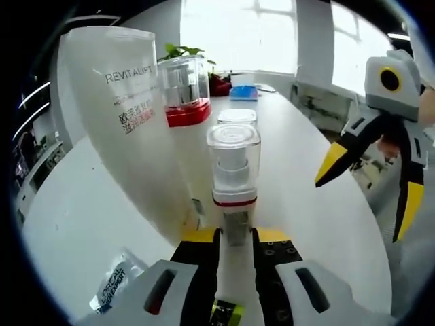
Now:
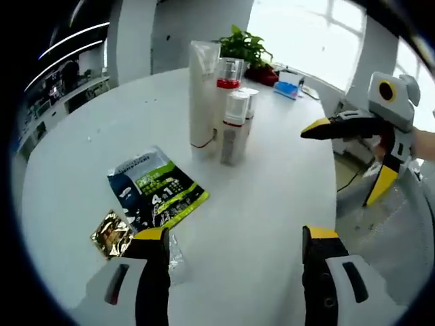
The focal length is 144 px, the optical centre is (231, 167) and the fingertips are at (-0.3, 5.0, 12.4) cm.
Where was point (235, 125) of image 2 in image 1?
[244, 204]
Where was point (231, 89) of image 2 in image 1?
[202, 125]
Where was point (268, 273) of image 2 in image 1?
out of view
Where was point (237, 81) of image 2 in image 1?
[205, 102]
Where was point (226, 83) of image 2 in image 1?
[186, 113]
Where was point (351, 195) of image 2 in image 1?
[375, 197]
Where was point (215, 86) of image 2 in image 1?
[167, 128]
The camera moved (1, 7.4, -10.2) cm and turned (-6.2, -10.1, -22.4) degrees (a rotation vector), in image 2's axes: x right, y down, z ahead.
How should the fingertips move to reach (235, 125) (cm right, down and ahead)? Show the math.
In image 1: (244, 204)
Lens distortion: small
With the camera's turn undone = (244, 204) rotated by (6.2, 10.1, 22.4) degrees = (257, 196)
Shift in y = 196 − 125 = 71 px
Pixels from centre = 196 − 167 = 29 px
Depth = (focal length × move down − pixels from centre × move ahead) / shift = (144 × 7.4 − 29 × (-10.2)) / 71 = (1065.6 − (-295.8)) / 71 = 1361.4 / 71 = 19.2 cm
Right of the camera = (x − centre x) × depth / focal length = (235 − 231) × 19.2 / 144 = 0.5 cm
Down from the camera = (y − centre y) × depth / focal length = (125 − 167) × 19.2 / 144 = -5.6 cm
Offset = (right, down, depth) − fingertips = (0.5, -5.6, 19.2) − (-0.3, 5.0, 12.4) = (0.8, -10.6, 6.8) cm
Between the fingers? no
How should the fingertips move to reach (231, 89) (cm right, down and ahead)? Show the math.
In image 1: (202, 125)
Lens distortion: small
With the camera's turn undone = (202, 125) rotated by (6.2, 10.1, 22.4) degrees = (248, 105)
Shift in x = 248 − 231 = 17 px
Pixels from centre = 248 − 231 = 17 px
Depth = (focal length × move right − pixels from centre × move ahead) / shift = (144 × 1 − 17 × (-10.2)) / 17 = (144 − (-173.4)) / 17 = 317.4 / 17 = 18.7 cm
Right of the camera ≈ 0.0 cm
Down from the camera ≈ -11.2 cm
Offset = (right, down, depth) − fingertips = (0.0, -11.2, 18.7) − (-0.3, 5.0, 12.4) = (0.3, -16.2, 6.3) cm
Between the fingers? no
